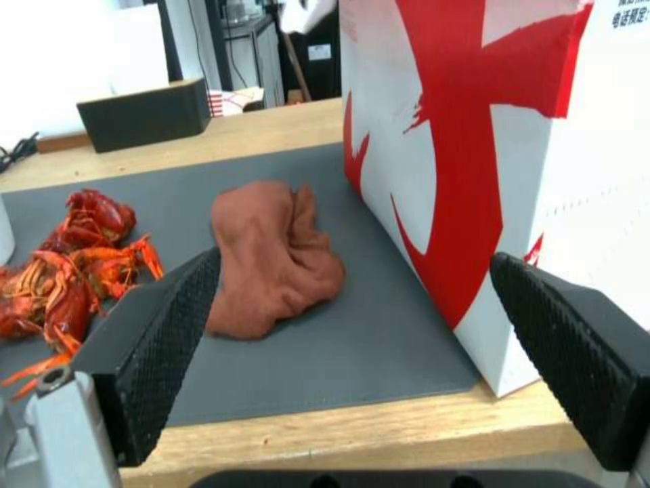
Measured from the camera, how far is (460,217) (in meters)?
0.205

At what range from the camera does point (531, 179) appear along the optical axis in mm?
154

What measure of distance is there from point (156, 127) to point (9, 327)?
18.85 inches

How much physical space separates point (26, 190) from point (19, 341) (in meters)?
0.409

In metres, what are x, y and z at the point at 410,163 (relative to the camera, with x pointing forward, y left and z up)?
(0.246, -0.063, 0.046)

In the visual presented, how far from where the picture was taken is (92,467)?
0.197ft

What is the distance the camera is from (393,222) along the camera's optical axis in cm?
29.9

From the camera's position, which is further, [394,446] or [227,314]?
[227,314]

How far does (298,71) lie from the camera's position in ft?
8.725

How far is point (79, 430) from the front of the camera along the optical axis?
61 mm

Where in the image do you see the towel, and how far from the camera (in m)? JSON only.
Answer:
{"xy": [271, 257], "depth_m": 0.287}

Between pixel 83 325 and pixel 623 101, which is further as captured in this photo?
pixel 83 325

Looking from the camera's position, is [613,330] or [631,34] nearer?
[613,330]

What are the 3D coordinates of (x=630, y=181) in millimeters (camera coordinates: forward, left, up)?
(164, -151, 24)

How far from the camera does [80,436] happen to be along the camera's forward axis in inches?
2.41

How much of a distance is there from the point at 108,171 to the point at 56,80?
301mm

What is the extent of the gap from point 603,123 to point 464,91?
62mm

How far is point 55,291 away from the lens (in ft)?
0.908
